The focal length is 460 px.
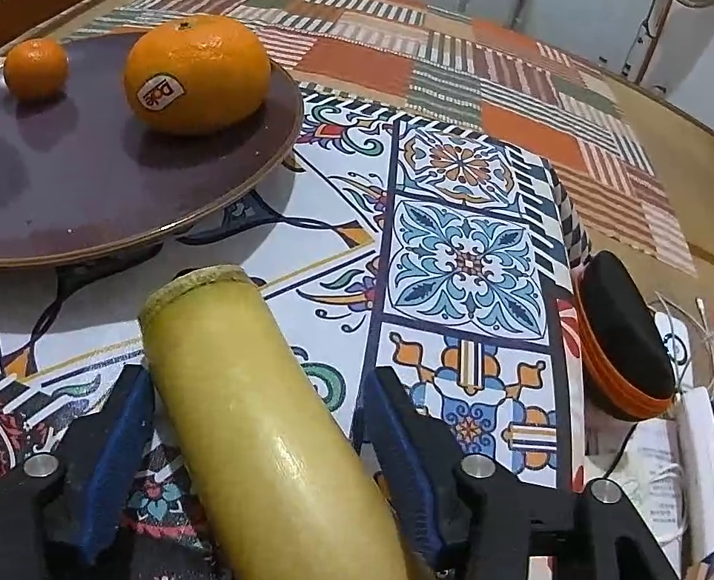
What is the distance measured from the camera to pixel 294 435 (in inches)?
3.55

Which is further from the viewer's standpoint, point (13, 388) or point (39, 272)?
point (39, 272)

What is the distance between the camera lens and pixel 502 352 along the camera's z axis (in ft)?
0.51

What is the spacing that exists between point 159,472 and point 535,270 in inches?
6.24

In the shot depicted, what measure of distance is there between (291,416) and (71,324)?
0.08m

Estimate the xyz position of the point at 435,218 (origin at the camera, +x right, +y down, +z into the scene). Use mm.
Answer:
(34, -30, 192)

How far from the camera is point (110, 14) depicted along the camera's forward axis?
74.3 centimetres

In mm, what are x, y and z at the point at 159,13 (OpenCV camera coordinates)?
(-382, -575, 757)

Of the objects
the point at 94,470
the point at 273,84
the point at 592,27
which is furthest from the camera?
the point at 592,27

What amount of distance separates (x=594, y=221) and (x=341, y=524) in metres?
0.59

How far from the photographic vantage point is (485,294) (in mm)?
170

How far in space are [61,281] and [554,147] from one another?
706 millimetres

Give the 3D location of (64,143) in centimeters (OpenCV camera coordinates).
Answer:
(-12.9, -6.7, 16.9)

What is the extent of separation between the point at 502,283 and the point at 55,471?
15.9 centimetres

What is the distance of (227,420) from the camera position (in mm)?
90

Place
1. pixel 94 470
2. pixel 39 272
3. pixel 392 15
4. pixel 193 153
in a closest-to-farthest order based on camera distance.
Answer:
1. pixel 94 470
2. pixel 39 272
3. pixel 193 153
4. pixel 392 15

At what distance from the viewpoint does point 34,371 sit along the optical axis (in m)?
0.11

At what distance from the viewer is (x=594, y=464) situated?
32.5 centimetres

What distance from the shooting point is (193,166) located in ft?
0.55

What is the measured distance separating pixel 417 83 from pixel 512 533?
0.73 metres

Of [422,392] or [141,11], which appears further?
[141,11]

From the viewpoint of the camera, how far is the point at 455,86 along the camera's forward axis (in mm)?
716

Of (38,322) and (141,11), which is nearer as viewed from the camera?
(38,322)
